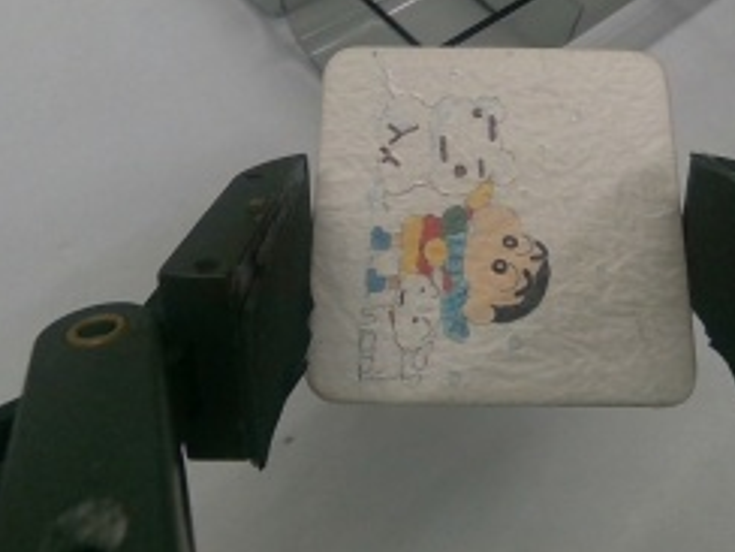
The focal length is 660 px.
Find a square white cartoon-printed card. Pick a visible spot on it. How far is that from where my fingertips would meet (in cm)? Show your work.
Where the fingertips would meet: at (486, 236), depth: about 11.4 cm
Square white cartoon-printed card: at (498, 276), depth: about 8.7 cm
Ahead = object depth - fingertip depth = 8.7 - 11.4 = -2.7 cm
Right of the fingertips: about -0.1 cm
Down from the fingertips: about 0.4 cm
Total distance = sqrt(ahead^2 + right^2 + down^2) = sqrt((-2.7)^2 + (-0.1)^2 + 0.4^2) = 2.7 cm
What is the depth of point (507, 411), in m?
0.151
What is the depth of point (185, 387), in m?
0.067
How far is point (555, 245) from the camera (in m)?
0.089
